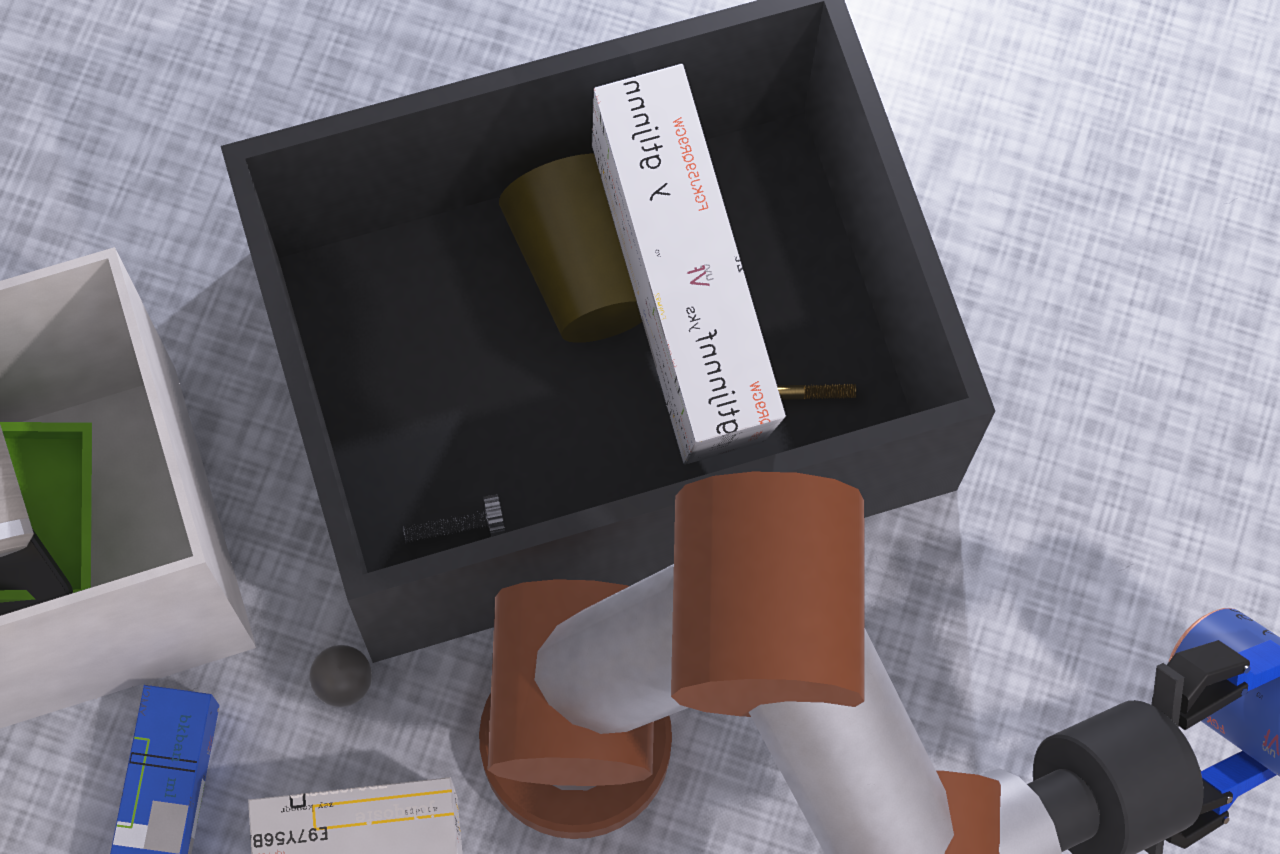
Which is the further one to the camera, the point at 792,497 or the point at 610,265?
the point at 610,265

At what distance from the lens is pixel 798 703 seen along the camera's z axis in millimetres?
1208

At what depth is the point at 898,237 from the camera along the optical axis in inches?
61.58

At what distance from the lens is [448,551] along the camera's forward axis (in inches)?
57.81

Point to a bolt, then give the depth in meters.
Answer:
[816, 391], 1.666 meters

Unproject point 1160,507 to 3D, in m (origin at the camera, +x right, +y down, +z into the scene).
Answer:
(0.344, 0.053, 1.660)

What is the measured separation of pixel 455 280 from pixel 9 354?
0.307m

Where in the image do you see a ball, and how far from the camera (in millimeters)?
[340,676], 1578 millimeters

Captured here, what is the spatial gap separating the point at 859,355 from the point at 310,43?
1.450 ft

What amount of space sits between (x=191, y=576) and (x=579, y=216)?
36.5cm

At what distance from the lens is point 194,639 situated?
1556 millimetres

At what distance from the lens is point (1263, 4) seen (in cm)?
177.3

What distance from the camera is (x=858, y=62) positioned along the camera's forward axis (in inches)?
61.72

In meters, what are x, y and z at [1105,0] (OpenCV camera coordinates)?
(0.329, -0.301, 1.772)

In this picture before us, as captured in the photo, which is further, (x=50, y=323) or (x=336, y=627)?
(x=336, y=627)

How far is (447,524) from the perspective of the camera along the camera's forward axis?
162.8 centimetres

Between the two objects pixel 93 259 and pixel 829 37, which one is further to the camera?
pixel 829 37

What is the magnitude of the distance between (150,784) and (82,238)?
388mm

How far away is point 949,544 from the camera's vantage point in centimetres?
165.0
